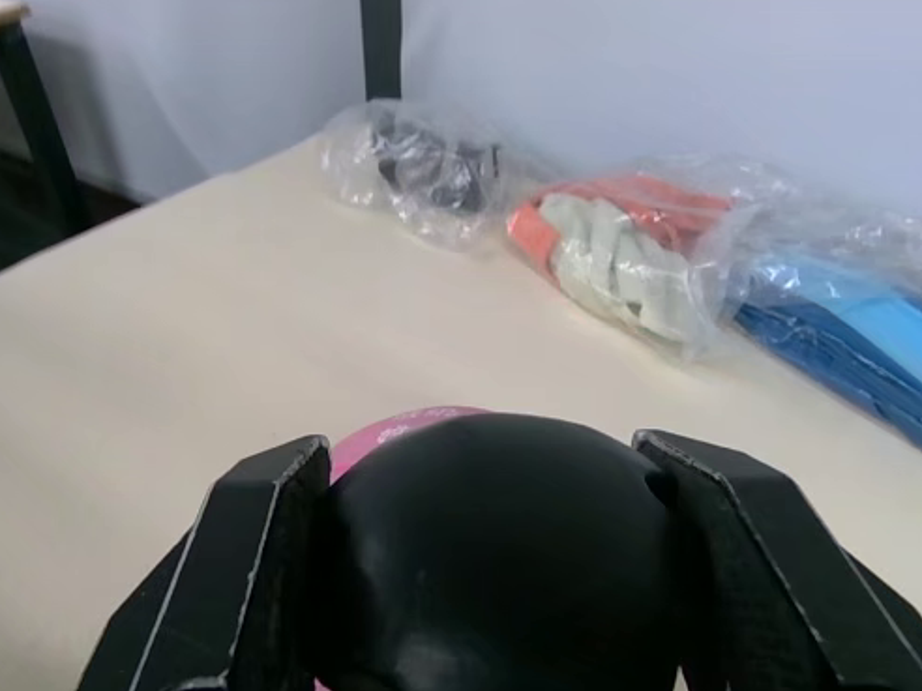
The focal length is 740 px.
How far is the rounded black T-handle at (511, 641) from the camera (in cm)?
7.6
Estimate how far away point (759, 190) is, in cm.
65.2
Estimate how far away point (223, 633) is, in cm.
6.1
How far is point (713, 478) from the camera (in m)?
0.078
